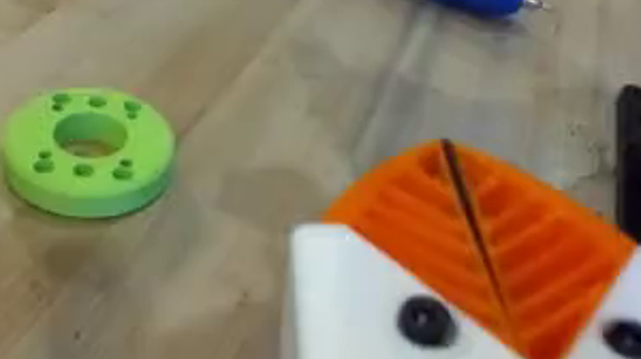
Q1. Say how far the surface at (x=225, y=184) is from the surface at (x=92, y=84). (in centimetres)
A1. 11.2 cm

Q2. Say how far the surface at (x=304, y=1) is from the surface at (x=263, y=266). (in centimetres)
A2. 28.1 cm

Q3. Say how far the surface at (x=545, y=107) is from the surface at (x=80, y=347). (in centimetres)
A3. 36.4 cm

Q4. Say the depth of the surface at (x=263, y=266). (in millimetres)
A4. 380 mm

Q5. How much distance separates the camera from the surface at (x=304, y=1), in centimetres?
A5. 59.5 cm

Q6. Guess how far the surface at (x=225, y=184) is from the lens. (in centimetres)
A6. 41.8 cm

